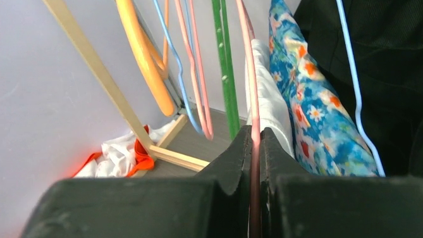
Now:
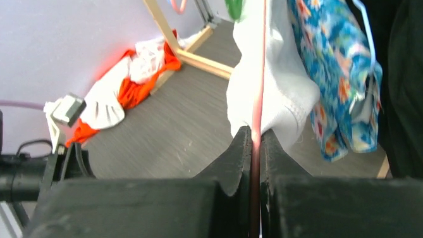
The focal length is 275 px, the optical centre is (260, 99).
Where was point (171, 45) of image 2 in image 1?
[143, 142]
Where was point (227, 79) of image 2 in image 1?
hidden
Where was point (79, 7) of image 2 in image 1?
[34, 116]
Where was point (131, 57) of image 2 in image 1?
[96, 161]
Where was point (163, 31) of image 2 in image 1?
[133, 128]
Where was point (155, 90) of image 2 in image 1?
hidden
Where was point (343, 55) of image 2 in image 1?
hidden
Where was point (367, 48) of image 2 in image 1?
hidden
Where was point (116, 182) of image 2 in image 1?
on the gripper
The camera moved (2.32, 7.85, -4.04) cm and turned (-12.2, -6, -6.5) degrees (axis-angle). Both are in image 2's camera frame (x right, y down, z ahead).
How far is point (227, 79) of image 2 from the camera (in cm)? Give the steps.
Same point in image 1: hidden, so can't triangulate
Estimated depth ≈ 71.6 cm
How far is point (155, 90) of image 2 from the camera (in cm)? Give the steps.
Same point in image 1: hidden, so can't triangulate
Estimated depth ≈ 74.3 cm
